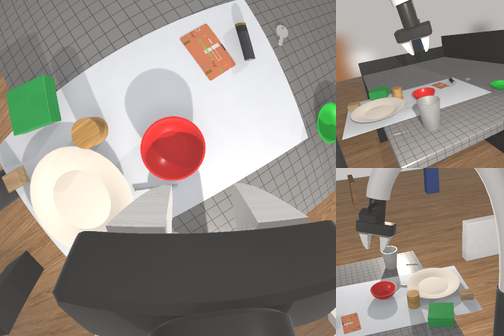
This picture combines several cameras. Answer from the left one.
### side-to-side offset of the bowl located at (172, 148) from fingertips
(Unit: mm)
30 mm left

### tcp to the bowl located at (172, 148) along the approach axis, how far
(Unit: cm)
approx. 17.7 cm

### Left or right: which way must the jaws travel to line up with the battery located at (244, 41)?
right

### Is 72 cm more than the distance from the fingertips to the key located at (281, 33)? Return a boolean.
true

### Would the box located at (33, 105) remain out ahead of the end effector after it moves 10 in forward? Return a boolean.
false

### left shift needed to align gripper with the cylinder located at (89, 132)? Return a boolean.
true

